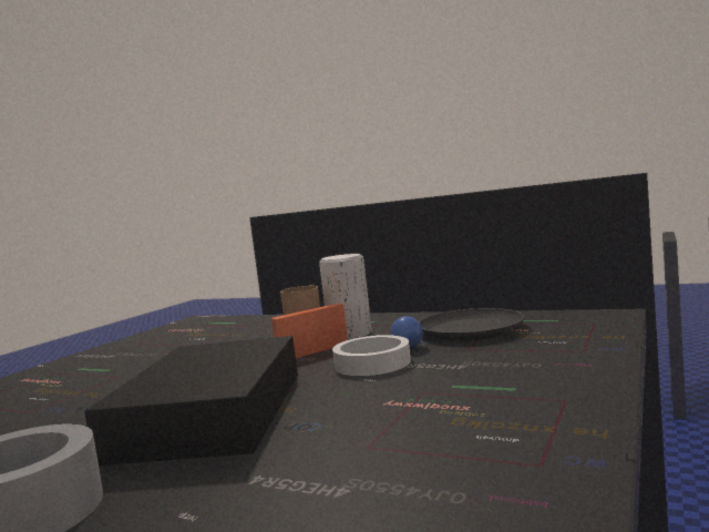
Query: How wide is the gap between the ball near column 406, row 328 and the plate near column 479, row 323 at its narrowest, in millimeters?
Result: 14 mm.
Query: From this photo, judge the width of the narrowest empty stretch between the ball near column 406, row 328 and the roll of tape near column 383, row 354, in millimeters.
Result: 5 mm.
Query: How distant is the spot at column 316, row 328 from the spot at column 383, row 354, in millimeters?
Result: 156 mm.
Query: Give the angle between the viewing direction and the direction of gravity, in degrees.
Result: 84°.
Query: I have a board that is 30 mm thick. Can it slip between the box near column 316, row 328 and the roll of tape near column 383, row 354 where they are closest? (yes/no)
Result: Yes.
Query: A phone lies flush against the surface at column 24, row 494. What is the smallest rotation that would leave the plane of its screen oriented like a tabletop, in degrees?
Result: 90°.
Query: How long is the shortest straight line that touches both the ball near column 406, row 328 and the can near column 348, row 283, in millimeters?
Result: 77 mm.
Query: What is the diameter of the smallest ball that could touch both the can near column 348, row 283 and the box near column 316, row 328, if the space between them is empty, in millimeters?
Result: 5 mm.
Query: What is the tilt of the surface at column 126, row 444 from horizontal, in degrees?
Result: 90°.
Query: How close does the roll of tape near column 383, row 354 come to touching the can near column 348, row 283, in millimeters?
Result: 83 mm.
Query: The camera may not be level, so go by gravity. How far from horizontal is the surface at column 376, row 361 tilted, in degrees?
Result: 90°.
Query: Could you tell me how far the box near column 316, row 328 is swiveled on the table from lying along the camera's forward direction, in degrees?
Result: 58°.
